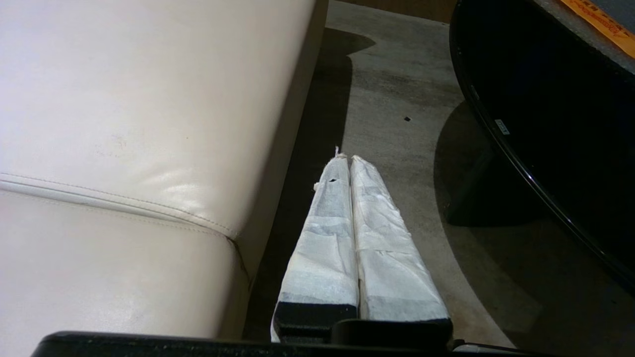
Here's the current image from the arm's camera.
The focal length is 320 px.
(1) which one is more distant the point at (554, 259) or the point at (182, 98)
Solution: The point at (554, 259)
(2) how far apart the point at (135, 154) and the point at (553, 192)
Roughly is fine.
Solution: ~18 in
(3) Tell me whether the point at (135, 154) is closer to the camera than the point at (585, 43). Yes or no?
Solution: Yes
